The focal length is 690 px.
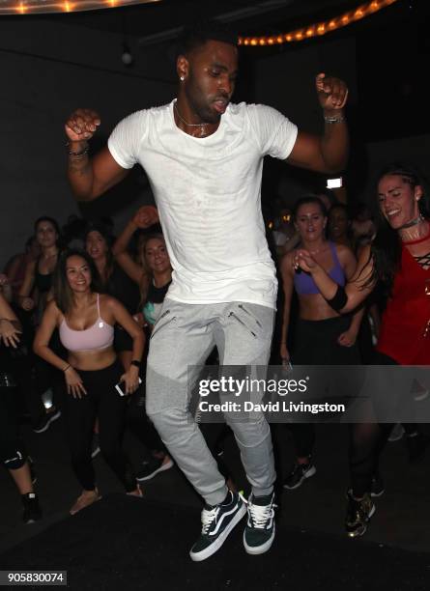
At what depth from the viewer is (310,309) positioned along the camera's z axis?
15.6 feet

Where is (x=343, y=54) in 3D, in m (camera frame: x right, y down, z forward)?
(2.19, -4.10, 11.83)

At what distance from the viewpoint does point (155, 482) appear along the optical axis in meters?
4.82

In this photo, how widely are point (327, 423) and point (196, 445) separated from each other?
333 centimetres

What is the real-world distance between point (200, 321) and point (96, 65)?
26.0ft

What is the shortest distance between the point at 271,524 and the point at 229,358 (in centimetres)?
75

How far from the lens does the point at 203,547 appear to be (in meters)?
2.80

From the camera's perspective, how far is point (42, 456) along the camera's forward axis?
5488 mm

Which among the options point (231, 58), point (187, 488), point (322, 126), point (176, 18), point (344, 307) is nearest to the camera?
point (231, 58)

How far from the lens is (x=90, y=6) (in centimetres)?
427

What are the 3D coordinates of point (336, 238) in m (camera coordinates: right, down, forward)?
(1.19, -0.56, 6.79)

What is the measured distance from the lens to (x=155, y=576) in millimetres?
2688

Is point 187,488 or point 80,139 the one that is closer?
point 80,139

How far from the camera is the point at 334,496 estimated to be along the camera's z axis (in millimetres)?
4387

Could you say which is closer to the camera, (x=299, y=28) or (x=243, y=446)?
(x=243, y=446)

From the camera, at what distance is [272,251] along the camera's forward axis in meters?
3.29

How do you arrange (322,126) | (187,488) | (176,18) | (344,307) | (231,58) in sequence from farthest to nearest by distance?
(322,126)
(176,18)
(187,488)
(344,307)
(231,58)

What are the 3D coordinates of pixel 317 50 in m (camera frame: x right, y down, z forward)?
(1.75, -4.18, 11.87)

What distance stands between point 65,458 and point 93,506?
221 centimetres

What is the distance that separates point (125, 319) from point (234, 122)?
2.16 metres

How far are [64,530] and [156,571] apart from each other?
0.58 meters

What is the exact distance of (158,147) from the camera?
259 cm

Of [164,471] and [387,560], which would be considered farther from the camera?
[164,471]
